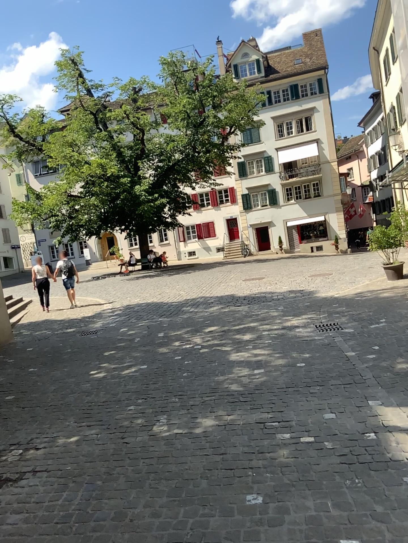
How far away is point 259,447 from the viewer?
319 centimetres

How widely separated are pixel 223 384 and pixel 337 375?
116 cm

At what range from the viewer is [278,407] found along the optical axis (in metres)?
3.89

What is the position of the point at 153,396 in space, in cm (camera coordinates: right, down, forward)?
(-52, 128, 455)

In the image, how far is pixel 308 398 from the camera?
4.01m

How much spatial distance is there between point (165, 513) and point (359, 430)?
60.4 inches

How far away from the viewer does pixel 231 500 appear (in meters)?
2.59

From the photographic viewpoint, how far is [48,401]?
476 cm

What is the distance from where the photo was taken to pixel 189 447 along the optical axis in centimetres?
331

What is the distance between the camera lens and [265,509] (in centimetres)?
247

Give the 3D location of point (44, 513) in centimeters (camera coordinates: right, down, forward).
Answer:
(-95, 145, 269)

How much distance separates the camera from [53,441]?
372 cm

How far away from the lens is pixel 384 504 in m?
2.38

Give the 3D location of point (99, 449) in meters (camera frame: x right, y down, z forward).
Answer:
(-0.80, 1.37, 3.46)
